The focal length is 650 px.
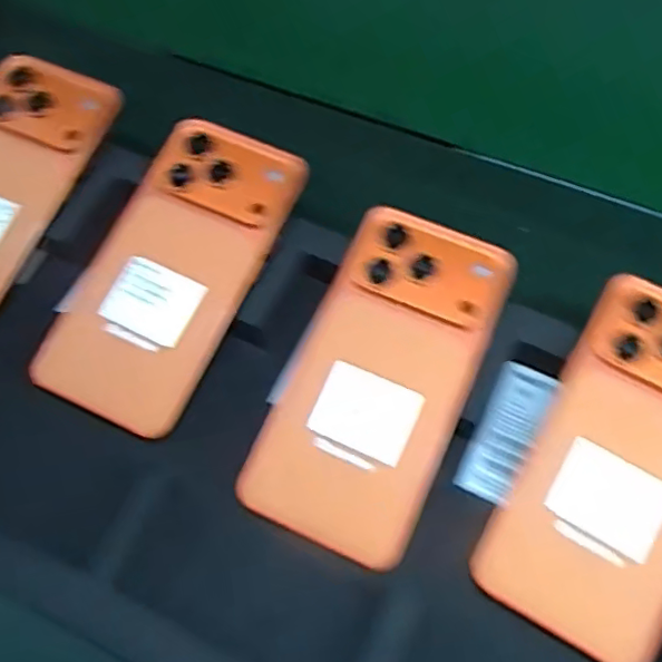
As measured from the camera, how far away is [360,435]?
0.30 m

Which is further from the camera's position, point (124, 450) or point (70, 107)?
point (70, 107)

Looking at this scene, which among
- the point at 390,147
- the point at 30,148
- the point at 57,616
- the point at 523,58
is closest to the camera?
the point at 57,616

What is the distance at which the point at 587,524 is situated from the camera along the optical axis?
280 mm

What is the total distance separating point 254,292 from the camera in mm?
328

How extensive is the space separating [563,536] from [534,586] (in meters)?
0.03

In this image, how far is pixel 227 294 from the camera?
326 mm

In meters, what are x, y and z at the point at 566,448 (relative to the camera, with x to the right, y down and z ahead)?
(0.107, 0.053, 0.295)

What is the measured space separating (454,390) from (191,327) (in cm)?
13.1

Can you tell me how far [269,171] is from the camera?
13.48 inches

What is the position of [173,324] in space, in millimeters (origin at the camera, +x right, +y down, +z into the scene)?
(-78, -3, 323)

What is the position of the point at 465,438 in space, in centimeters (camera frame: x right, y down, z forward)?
(6.5, 5.2, 31.7)

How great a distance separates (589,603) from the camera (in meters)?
0.27

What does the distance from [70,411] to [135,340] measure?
1.79 inches

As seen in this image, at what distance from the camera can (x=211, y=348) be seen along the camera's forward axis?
12.61 inches

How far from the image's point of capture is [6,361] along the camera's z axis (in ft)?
1.06

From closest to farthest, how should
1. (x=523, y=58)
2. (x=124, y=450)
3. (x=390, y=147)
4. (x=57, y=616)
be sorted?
(x=57, y=616), (x=124, y=450), (x=390, y=147), (x=523, y=58)

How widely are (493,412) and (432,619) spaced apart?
102 mm

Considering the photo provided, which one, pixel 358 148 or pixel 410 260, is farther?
pixel 358 148

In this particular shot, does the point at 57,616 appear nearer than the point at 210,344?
Yes

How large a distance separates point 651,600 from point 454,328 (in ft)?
0.46

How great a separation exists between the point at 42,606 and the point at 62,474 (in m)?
0.06

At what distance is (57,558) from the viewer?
27.2cm
